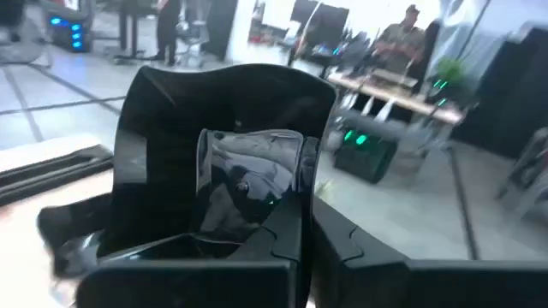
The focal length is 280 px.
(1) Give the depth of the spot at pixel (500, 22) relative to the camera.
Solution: Roughly 10.7 ft
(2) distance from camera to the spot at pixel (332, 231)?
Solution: Roughly 0.2 ft
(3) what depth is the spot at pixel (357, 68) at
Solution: Roughly 10.6 ft
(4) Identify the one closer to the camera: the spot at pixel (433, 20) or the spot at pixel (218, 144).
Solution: The spot at pixel (218, 144)
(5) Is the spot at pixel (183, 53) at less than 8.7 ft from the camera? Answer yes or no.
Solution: No
